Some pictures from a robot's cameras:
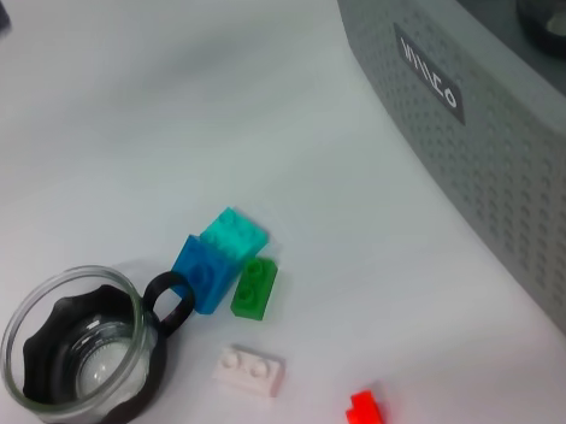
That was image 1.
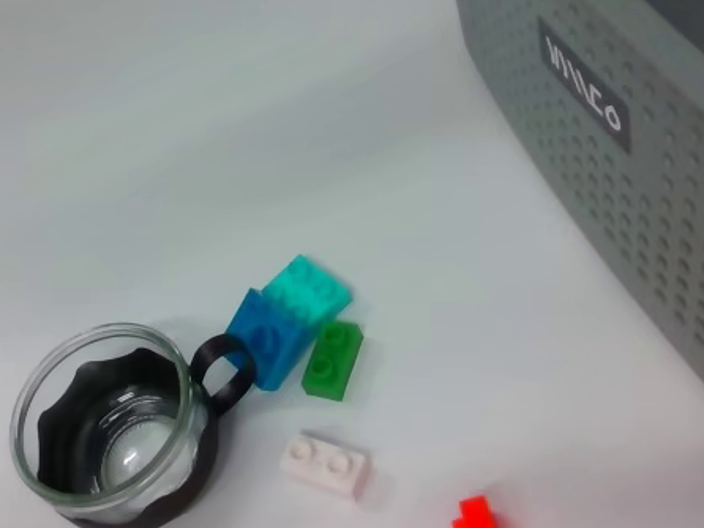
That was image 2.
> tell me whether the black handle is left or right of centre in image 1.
Left
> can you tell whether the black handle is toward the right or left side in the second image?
Left
